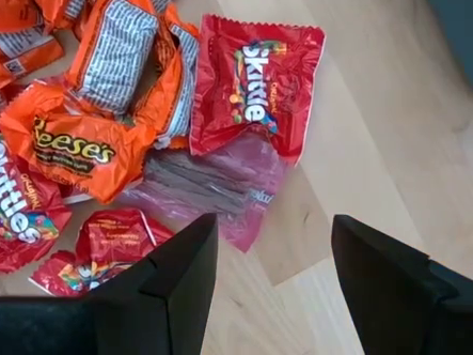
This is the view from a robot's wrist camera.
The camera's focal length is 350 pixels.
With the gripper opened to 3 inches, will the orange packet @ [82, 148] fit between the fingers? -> Yes.
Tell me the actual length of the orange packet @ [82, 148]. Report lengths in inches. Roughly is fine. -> 3
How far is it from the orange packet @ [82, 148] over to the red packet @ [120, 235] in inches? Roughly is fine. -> 2
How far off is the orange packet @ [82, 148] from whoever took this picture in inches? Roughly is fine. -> 7
